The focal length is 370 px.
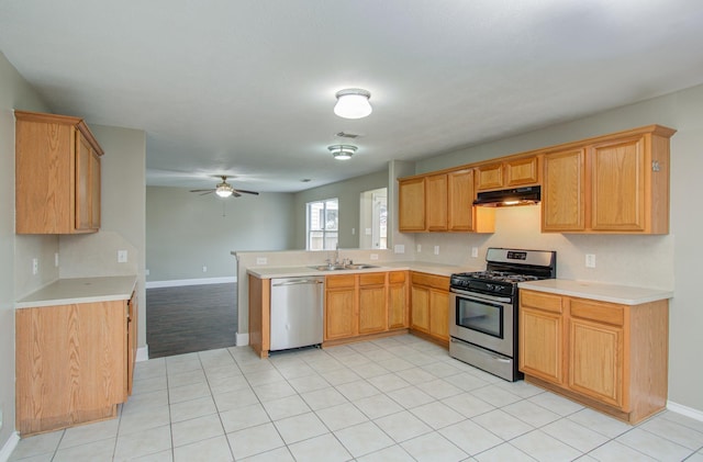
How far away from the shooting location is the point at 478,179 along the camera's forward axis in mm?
4102

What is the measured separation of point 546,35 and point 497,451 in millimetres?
2401

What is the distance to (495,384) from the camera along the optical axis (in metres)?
3.26

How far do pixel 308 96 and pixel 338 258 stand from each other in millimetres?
2467

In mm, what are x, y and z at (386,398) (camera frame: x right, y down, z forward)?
(274, 1333, 2961)

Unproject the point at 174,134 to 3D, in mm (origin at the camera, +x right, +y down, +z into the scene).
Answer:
(-1912, -1042, 4023)

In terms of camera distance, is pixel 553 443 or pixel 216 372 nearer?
pixel 553 443

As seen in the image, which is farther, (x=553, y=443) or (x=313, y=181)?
(x=313, y=181)

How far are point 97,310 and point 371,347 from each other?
9.00 ft

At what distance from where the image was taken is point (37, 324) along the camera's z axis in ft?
7.86

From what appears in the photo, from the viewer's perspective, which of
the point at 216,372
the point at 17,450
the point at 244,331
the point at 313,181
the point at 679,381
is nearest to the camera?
the point at 17,450

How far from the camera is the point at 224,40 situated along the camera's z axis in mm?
2053

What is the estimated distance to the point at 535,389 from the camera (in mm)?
3172

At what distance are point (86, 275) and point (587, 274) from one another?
4653 millimetres

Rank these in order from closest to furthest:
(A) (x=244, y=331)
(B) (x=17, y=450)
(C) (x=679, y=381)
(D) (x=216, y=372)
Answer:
1. (B) (x=17, y=450)
2. (C) (x=679, y=381)
3. (D) (x=216, y=372)
4. (A) (x=244, y=331)

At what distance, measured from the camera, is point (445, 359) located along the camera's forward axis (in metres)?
3.88

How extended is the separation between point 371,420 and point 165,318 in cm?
421

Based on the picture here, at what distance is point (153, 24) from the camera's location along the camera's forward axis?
1.90m

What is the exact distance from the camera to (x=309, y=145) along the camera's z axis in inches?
180

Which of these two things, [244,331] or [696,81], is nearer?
[696,81]

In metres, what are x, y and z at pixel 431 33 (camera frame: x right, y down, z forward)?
(0.42, -1.04, 1.97)

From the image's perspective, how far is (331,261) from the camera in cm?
489

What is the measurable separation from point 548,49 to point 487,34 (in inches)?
17.8
